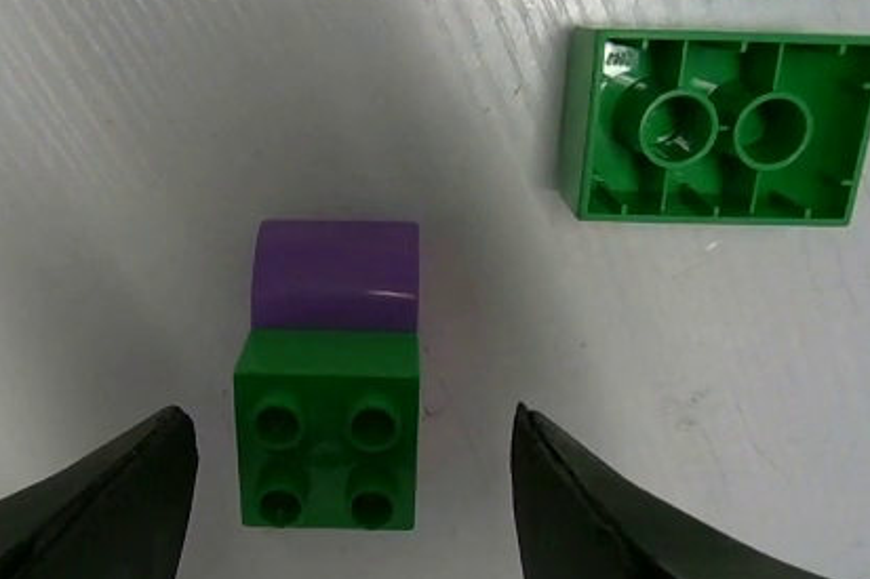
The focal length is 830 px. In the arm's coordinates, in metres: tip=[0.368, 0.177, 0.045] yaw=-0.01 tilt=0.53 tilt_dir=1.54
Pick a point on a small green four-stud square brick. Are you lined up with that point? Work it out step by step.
Small green four-stud square brick: at (327, 434)
Where the gripper would land: (351, 426)
Gap right in the image ≈ -0.004 m
Gap up in the image ≈ 0.002 m
Image right, in the arm's axes = (cos(yaw), sin(yaw)) = (cos(-0.01), sin(-0.01)) = (1.000, -0.010)
Image up, in the arm's axes = (-sin(yaw), cos(yaw)) = (0.010, 1.000)
Move = gap right * image right + gap up * image up = -0.004 * (1.000, -0.010) + 0.002 * (0.010, 1.000) = (-0.004, 0.002) m
New position = tip + move = (0.368, 0.177) + (-0.004, 0.002) = (0.364, 0.179) m
Distance to move = sqrt((-0.004)^2 + 0.002^2) = 0.004 m
Lined up (within 0.02 m)? 0.004 < 0.02, so yes
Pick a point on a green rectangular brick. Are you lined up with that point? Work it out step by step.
Green rectangular brick: at (723, 127)
Where the gripper would land: (351, 426)
Gap right in the image ≈ 0.062 m
Gap up in the image ≈ 0.053 m
Image right, in the arm's axes = (cos(yaw), sin(yaw)) = (cos(-0.01), sin(-0.01)) = (1.000, -0.010)
Image up, in the arm's axes = (-sin(yaw), cos(yaw)) = (0.010, 1.000)
Move = gap right * image right + gap up * image up = 0.062 * (1.000, -0.010) + 0.053 * (0.010, 1.000) = (0.063, 0.052) m
New position = tip + move = (0.368, 0.177) + (0.063, 0.052) = (0.431, 0.229) m
Distance to move = sqrt(0.063^2 + 0.052^2) = 0.082 m
Lined up (within 0.02 m)? 0.082 >= 0.02, so no
